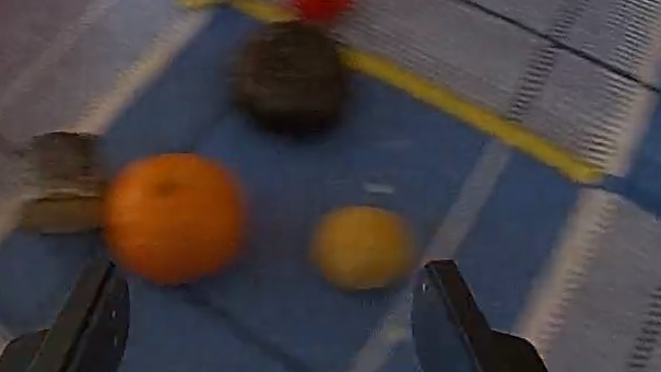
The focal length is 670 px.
Operator: Looking at this image, is the round speckled fruit @ column 176, row 211 narrow enough for a gripper whose fingers open to 70 mm?
A: Yes
B: No
Robot: A
Operator: Which way must the round speckled fruit @ column 176, row 211 move to be centred horizontally in the photo, right or left?
A: left
B: right
Robot: B
Operator: If the dark round fruit @ column 292, row 78 were slid to the round speckled fruit @ column 176, row 211, which way would it move in the image, down or up?
A: up
B: down
Robot: B
Operator: Which direction, right or left, gets the dark round fruit @ column 292, row 78 over to the round speckled fruit @ column 176, row 211?
A: left
B: right
Robot: A
Operator: In terms of width, is the dark round fruit @ column 292, row 78 smaller than 80 mm?
A: No
B: Yes
Robot: B
